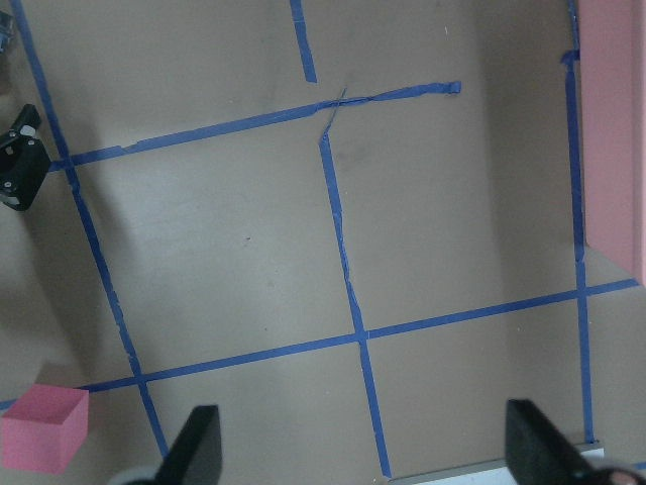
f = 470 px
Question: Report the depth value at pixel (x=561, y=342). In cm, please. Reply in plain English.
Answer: From the lens, pixel (x=561, y=342) is about 50.7 centimetres away.

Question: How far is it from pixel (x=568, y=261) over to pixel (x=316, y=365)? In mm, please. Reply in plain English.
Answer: In the real scene, pixel (x=568, y=261) and pixel (x=316, y=365) are separated by 285 millimetres, point to point.

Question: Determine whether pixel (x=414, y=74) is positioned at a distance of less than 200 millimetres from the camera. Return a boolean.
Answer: false

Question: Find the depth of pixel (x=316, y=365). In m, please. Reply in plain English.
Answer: Along the camera's viewing axis, pixel (x=316, y=365) is 0.507 metres out.

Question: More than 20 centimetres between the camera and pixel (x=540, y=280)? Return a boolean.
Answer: true

